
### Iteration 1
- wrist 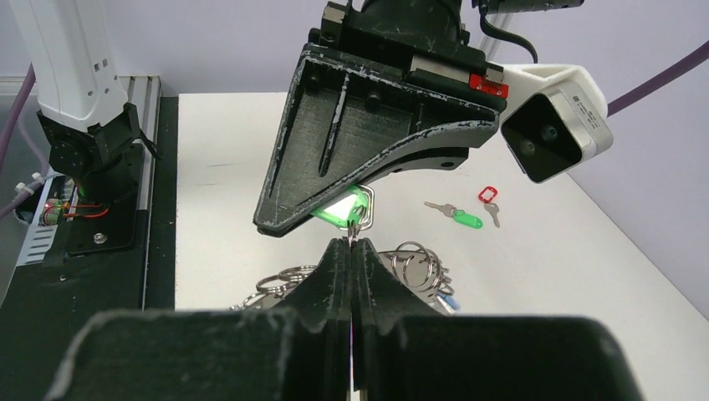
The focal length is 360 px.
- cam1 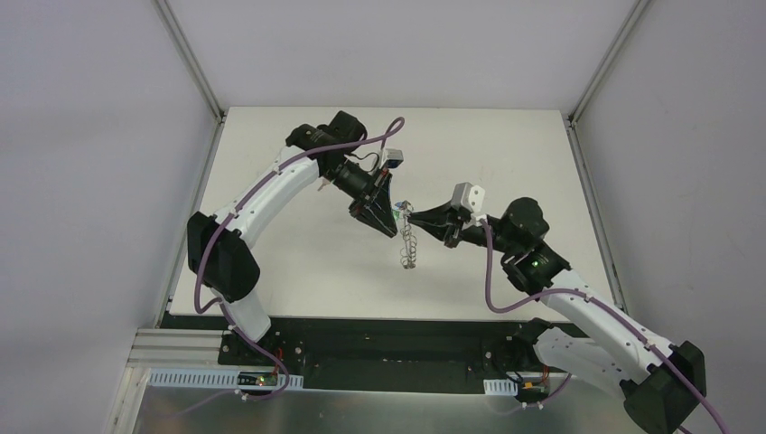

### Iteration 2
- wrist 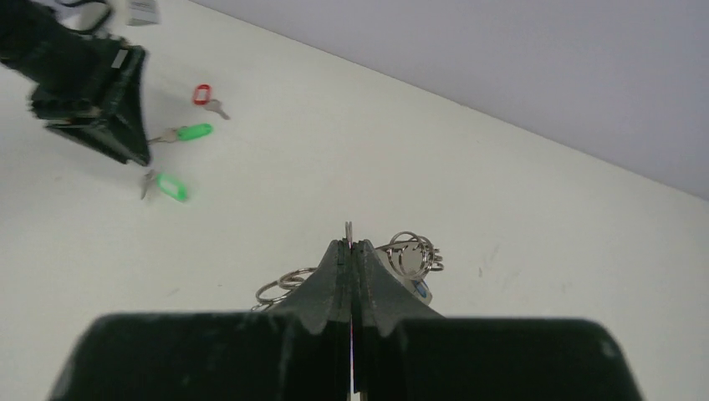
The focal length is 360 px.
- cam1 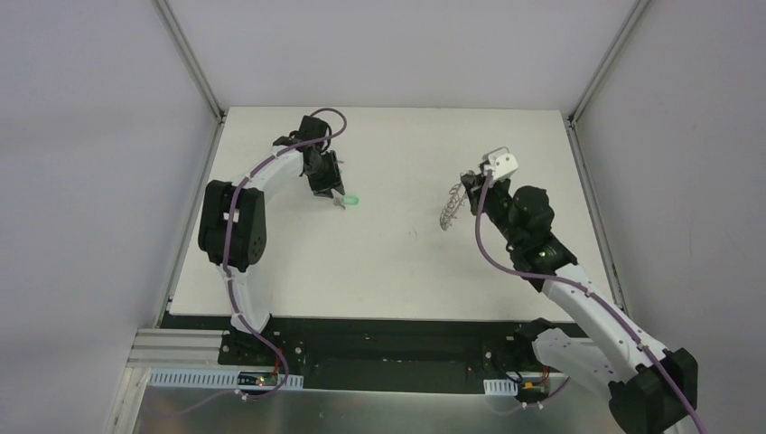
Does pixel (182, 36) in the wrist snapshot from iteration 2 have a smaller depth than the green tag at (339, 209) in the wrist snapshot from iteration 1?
No.
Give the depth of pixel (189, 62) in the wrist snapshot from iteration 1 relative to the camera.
69.1 cm.
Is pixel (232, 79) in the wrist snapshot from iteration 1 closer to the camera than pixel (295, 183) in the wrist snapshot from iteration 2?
No.
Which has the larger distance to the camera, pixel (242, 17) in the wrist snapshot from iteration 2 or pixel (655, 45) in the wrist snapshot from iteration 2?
Pixel (242, 17) in the wrist snapshot from iteration 2.
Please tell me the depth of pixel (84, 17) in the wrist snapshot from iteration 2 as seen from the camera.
35.9 cm.
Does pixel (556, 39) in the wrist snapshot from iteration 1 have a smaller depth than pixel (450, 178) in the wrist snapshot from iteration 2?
No.
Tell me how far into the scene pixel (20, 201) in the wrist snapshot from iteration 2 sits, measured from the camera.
42.4 cm.
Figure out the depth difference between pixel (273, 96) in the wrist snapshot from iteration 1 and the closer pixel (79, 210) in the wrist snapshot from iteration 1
26.2 cm.
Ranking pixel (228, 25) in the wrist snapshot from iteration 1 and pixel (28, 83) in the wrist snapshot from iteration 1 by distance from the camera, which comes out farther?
Pixel (228, 25) in the wrist snapshot from iteration 1.
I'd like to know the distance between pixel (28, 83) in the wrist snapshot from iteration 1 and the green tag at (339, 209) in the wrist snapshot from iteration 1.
39.5 cm.
